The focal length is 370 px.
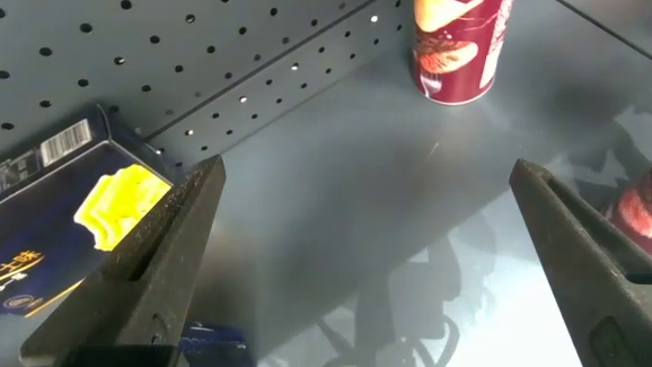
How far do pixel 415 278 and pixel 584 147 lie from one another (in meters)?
0.148

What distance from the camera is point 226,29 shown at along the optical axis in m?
0.223

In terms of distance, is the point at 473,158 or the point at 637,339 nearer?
the point at 637,339

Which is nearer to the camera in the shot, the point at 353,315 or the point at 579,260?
the point at 579,260

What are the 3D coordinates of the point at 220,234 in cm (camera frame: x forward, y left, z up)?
(26.2, 7.4, -3.6)

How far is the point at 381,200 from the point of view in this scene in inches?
9.93

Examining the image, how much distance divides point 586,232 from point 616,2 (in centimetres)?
31.6

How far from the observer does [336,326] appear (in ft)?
0.720

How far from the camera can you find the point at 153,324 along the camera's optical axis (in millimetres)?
79

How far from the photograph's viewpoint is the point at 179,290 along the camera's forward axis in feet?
0.301

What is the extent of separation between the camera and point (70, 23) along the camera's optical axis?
6.98 inches

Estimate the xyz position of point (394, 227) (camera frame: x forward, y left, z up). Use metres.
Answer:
(0.242, -0.045, -0.029)

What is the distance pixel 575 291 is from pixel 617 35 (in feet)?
0.964

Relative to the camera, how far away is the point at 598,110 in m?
0.254

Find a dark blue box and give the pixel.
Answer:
[45,198]

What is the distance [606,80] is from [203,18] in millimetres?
281

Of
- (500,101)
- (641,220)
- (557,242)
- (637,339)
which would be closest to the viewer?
(637,339)

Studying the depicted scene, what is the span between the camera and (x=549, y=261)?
98 millimetres
